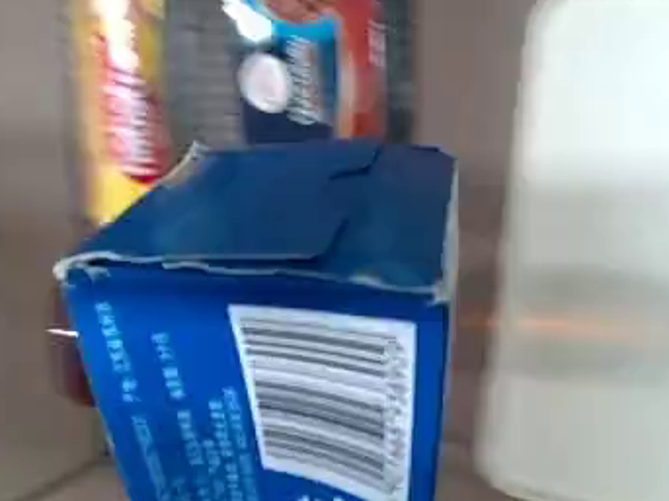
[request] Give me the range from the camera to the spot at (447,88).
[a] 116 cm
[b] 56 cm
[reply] b
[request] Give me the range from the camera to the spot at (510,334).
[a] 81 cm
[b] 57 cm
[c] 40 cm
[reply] b
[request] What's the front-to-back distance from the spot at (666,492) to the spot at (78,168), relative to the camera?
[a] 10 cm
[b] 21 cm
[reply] b
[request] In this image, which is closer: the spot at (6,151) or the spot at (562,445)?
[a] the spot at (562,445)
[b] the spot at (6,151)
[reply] a
